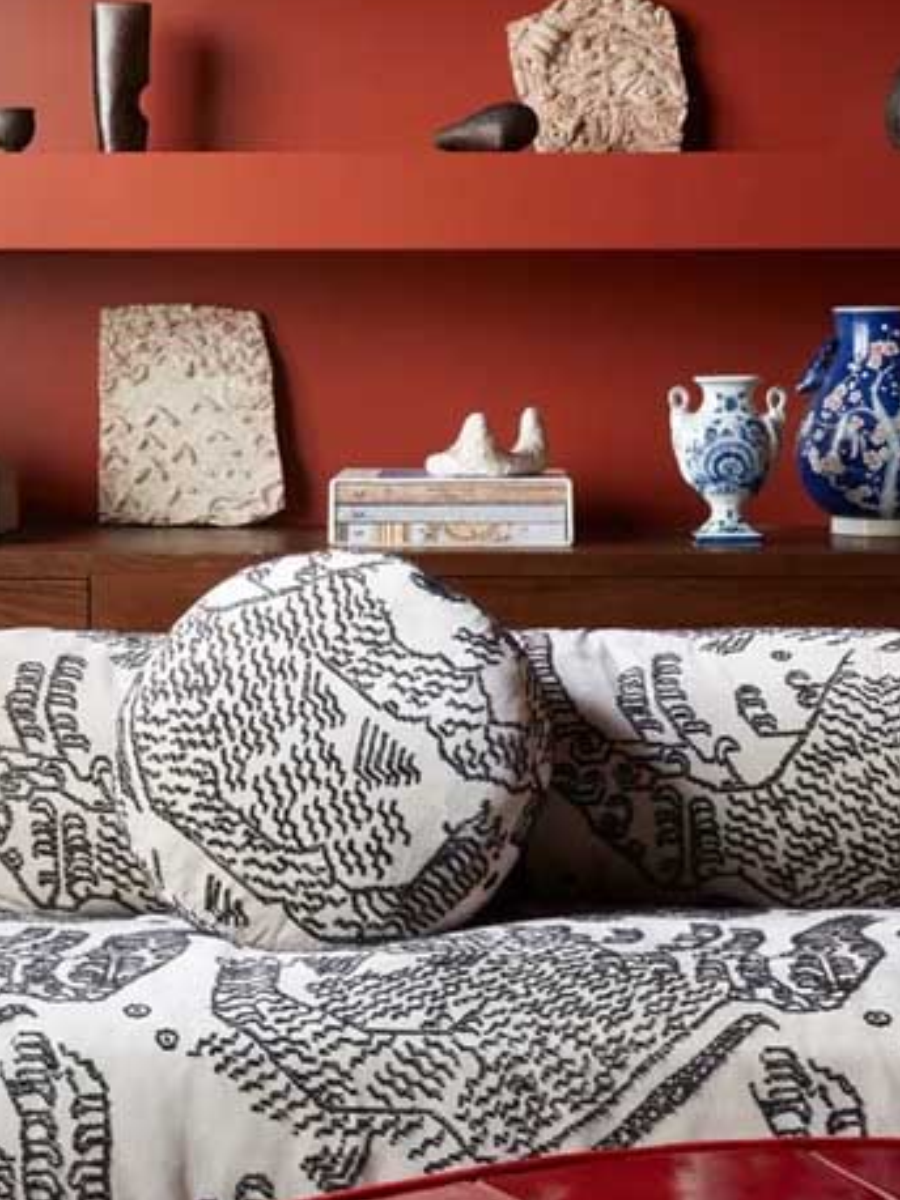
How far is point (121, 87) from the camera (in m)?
4.047
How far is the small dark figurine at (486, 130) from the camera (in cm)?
402.7
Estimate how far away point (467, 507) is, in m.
3.824
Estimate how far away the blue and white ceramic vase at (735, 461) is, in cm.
394.3
